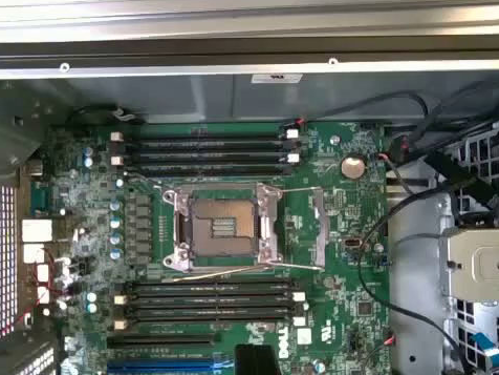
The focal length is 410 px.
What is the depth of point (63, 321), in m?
0.36
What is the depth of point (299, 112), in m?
0.33
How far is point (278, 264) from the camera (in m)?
0.33
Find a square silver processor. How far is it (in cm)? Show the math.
Position in the image: (214, 227)
Edge pixels: (174, 227), (272, 227)
Span in the image = 272 − 174 = 98 px
Physical span ≈ 8.4 cm
Depth = focal length × physical span / span in the image = 410 × 8.4 / 98 = 35.1 cm
